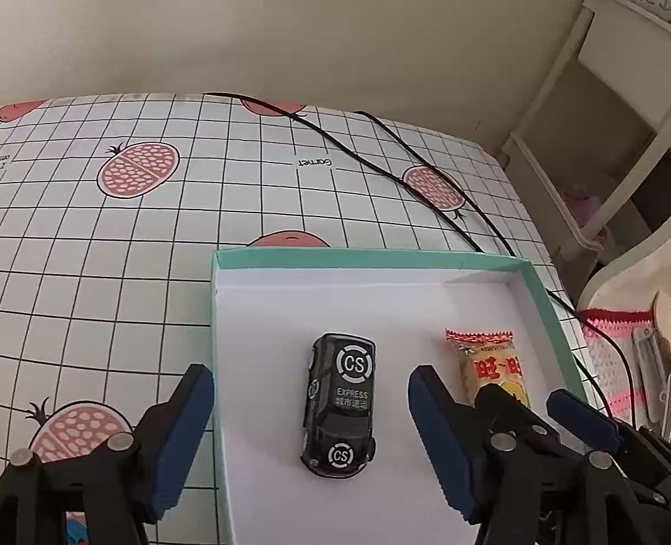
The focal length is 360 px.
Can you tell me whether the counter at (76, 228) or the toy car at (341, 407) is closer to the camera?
toy car
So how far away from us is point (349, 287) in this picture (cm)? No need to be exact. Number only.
23
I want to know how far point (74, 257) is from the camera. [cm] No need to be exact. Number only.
19
